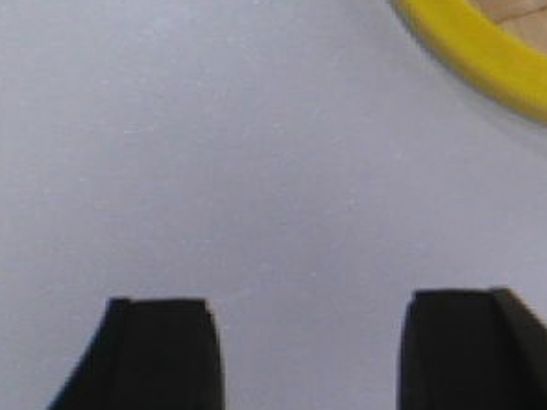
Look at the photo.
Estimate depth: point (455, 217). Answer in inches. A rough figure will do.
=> 12 in
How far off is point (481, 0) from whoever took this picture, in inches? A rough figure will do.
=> 11 in
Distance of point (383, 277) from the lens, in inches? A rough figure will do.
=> 12 in
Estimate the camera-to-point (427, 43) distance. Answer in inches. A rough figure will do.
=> 12 in
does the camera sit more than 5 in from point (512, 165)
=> yes
